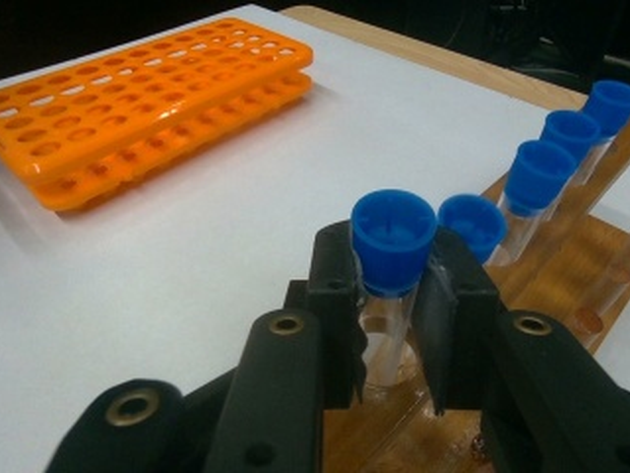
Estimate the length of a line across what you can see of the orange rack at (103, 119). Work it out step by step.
True span ~ 23.6 cm
Edges: (3, 160), (312, 60)
Apparent span = sqrt((312 - 3)**2 + (160 - 60)**2) = 325 px
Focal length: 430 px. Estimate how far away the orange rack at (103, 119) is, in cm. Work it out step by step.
Depth = focal length * true span / apparent span = 430 * 23.6 / 325 = 31.2 cm
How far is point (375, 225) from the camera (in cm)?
8.7
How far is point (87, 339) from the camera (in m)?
0.224
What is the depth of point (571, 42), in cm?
165.3
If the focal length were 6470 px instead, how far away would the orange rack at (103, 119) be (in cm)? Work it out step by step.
Depth = focal length * true span / apparent span = 6470 * 23.6 / 325 = 469.8 cm
